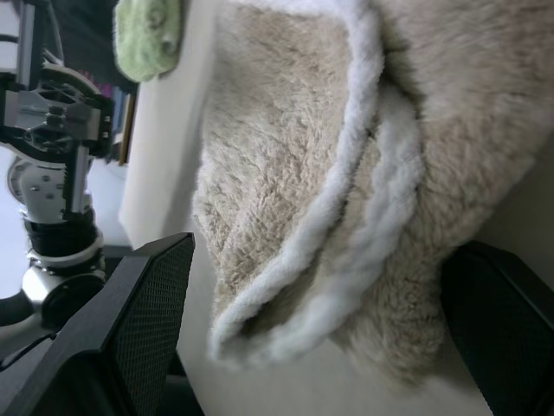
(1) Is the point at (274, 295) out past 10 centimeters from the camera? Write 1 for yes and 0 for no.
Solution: 0
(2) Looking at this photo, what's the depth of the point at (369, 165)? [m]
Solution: 0.071 meters, roughly.
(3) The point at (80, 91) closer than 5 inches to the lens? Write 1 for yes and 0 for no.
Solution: 0
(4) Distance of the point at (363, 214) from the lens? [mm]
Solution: Its depth is about 69 millimeters.
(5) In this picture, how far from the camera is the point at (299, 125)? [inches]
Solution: About 4.0 inches from the camera.
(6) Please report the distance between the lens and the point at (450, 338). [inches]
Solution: Depth: 3.4 inches.
